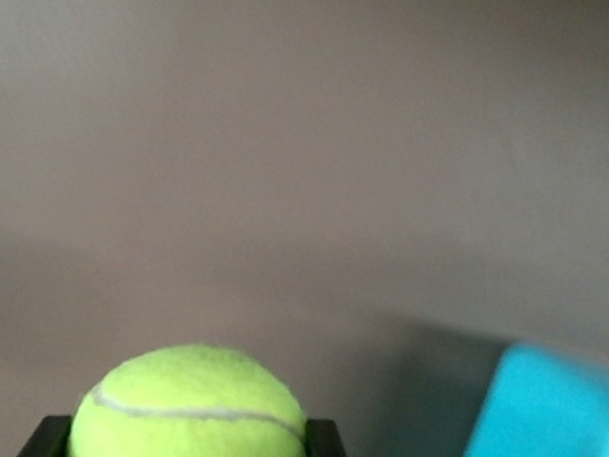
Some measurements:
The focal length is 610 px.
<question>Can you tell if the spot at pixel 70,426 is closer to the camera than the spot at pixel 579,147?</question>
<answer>Yes</answer>
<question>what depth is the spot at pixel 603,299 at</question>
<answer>~13.1 inches</answer>
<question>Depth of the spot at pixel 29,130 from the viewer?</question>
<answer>~11.1 inches</answer>
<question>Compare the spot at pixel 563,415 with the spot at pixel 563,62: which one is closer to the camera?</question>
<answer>The spot at pixel 563,415</answer>
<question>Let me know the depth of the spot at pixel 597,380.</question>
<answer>~11.5 inches</answer>
